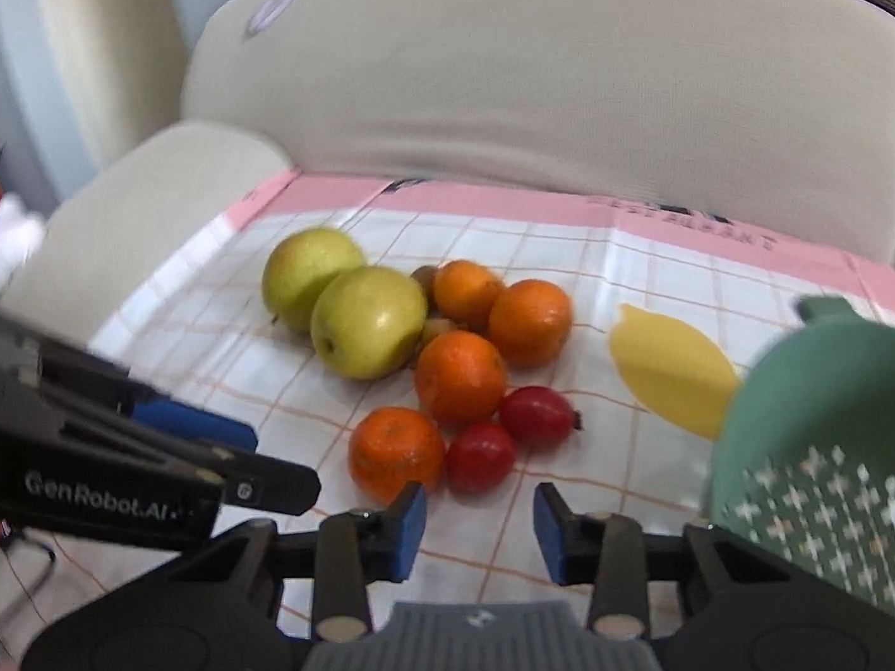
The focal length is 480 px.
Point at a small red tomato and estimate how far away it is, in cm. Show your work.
Pixel: (481, 456)
Edges: (451, 488), (506, 432)
Apparent span = √((506 - 451)² + (488 - 432)²) = 78 px
Actual span ≈ 3.6 cm
Depth = focal length · actual span / apparent span = 480 · 3.6 / 78 = 22.2 cm
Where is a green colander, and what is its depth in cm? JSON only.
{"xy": [853, 453], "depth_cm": 19.5}
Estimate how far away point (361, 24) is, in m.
0.421
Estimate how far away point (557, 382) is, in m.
0.252
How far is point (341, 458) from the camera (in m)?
0.235
